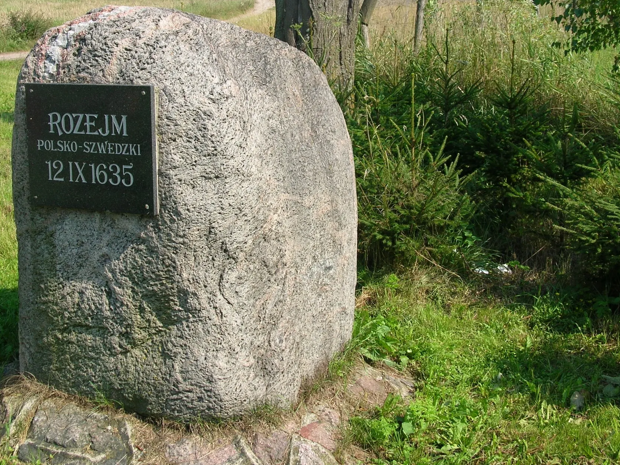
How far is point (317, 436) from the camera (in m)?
2.785
